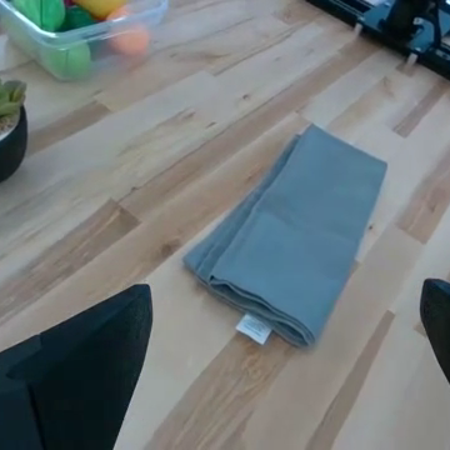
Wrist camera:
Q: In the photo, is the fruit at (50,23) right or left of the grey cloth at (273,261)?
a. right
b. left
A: b. left
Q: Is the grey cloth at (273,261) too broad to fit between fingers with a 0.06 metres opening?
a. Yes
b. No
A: a. Yes
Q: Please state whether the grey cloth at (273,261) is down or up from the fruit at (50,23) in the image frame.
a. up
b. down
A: b. down
